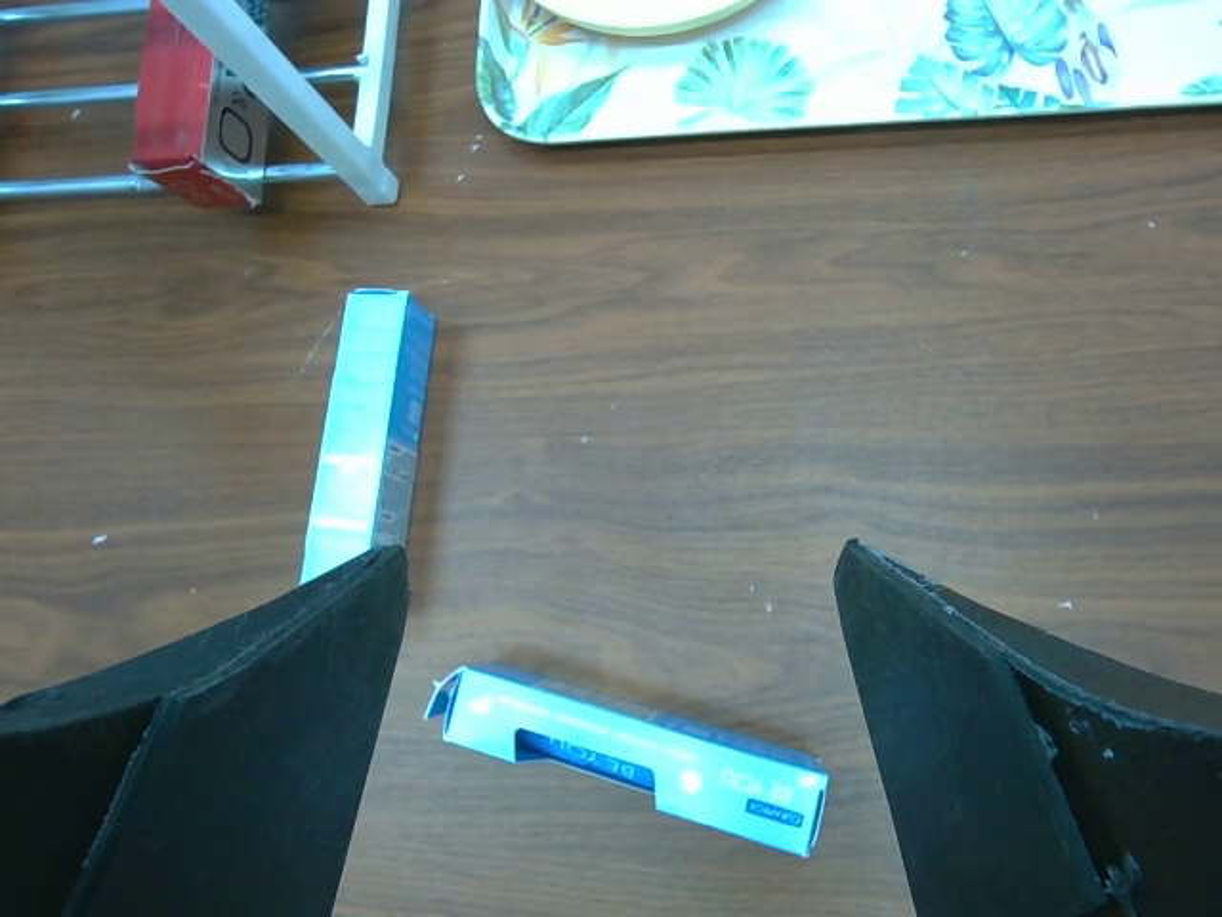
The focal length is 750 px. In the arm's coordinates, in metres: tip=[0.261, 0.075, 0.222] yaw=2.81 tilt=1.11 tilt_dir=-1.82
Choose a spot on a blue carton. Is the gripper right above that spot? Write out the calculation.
Blue carton: at (757, 791)
Going straight down, the gripper lands at: (699, 609)
Gap right in the image ~ 0.024 m
Gap up in the image ~ -0.074 m
Image right, in the arm's axes = (cos(yaw), sin(yaw)) = (cos(2.81), sin(2.81)) = (-0.946, 0.326)
Image up, in the arm's axes = (-sin(yaw), cos(yaw)) = (-0.326, -0.946)
Move = gap right * image right + gap up * image up = 0.024 * (-0.946, 0.326) + (-0.074) * (-0.326, -0.946) = (0.001, 0.078) m
Goal = tip + move = (0.261, 0.075) + (0.001, 0.078) = (0.262, 0.153) m
Distance to move = sqrt(0.001**2 + 0.078**2) = 0.078 m
Lined up (within 0.02 m)? 0.078 >= 0.02, so no
